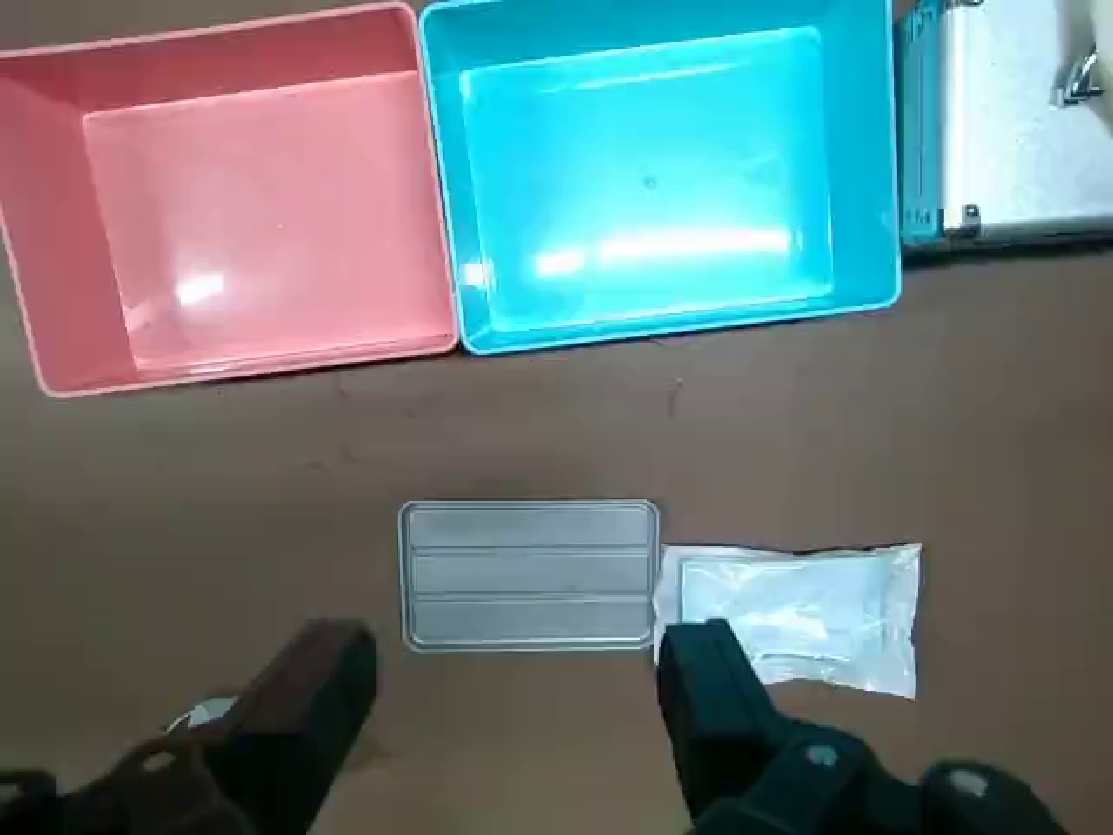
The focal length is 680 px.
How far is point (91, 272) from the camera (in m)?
0.556
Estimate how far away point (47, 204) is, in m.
0.517
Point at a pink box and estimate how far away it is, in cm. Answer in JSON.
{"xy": [221, 199], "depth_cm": 57.0}
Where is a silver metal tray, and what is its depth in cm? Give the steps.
Location: (499, 574)
Endpoints: (400, 576), (654, 576)
Size in the image = 654 − 400 = 254 px
Actual size ≈ 23.5 cm
Distance from the camera = focal length × actual size ÷ size in the image = 680 × 23.5 ÷ 254 = 62.9 cm
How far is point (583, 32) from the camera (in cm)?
51.5
